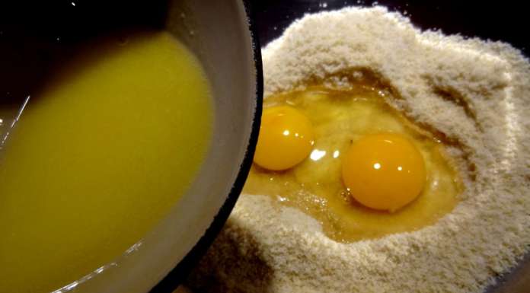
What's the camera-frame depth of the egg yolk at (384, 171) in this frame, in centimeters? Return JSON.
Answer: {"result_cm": 31.4}
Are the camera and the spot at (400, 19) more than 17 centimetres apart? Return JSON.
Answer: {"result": true}
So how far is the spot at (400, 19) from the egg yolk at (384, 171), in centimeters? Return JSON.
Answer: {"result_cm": 8.0}
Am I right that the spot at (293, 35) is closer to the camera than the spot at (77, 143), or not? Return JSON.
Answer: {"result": false}
